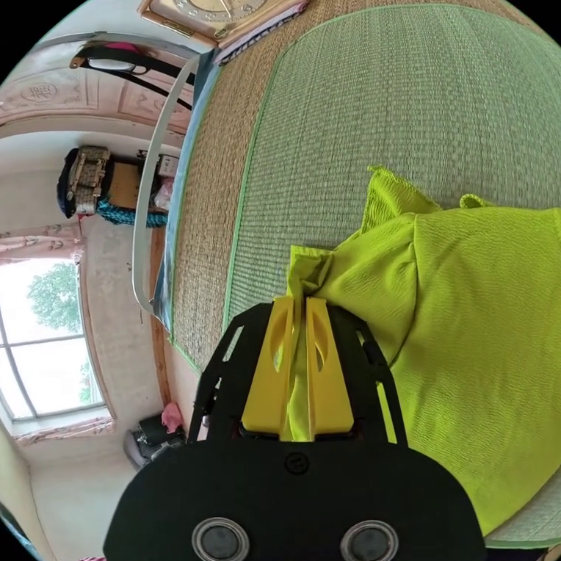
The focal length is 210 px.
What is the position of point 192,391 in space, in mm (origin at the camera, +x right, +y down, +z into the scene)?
(-1000, 1179, 1952)

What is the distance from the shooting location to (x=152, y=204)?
4.833 ft

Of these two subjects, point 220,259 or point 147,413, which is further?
point 147,413

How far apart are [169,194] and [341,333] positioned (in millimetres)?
1719

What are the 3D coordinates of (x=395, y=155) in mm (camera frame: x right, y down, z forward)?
(102, -119, 154)

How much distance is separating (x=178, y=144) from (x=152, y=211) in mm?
658

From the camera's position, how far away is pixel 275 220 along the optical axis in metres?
0.26

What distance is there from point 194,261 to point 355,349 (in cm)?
40.4

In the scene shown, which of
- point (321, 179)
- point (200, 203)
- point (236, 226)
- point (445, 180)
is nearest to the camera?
point (445, 180)

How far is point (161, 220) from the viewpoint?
5.555ft

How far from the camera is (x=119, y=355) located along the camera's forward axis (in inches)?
78.23

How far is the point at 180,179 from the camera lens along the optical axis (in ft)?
1.61

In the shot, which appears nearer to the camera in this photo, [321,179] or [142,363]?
[321,179]

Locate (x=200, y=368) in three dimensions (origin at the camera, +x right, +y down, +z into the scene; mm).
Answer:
(-179, 186, 407)

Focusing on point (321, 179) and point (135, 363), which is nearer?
point (321, 179)

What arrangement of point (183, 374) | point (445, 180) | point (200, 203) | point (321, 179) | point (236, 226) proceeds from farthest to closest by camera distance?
point (183, 374) > point (200, 203) > point (236, 226) > point (321, 179) > point (445, 180)

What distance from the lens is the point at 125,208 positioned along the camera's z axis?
1448mm

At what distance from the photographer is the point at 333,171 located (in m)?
0.20

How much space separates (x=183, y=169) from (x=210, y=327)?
0.41 metres

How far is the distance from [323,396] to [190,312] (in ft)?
1.41

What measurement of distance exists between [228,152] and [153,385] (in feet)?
10.16

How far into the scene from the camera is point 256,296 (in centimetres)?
28.4

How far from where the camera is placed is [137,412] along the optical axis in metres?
2.19
